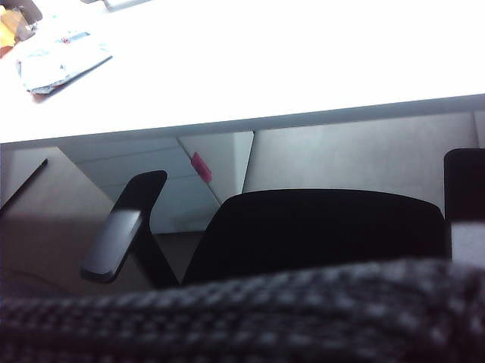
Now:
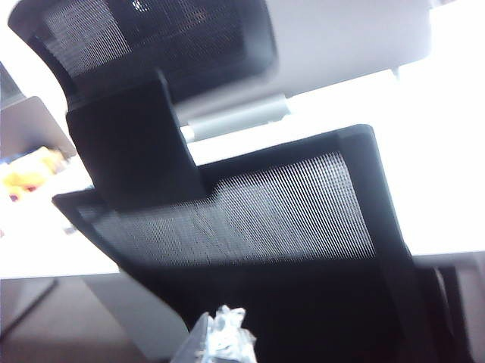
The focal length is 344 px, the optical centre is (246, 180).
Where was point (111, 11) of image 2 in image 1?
out of view
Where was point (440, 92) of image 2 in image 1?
out of view
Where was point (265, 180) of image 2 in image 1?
out of view
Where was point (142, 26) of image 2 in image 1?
out of view
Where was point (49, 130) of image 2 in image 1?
out of view
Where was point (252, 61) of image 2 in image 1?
out of view
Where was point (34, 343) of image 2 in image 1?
[31, 221]
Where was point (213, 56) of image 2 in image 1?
out of view
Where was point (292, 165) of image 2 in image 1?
out of view
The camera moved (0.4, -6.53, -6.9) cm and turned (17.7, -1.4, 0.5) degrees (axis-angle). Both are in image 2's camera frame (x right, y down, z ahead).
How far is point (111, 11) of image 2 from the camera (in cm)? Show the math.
In image 1: out of view, so can't triangulate
Depth ≈ 36.1 cm
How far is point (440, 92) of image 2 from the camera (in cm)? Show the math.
In image 1: out of view, so can't triangulate
Depth ≈ 78.2 cm
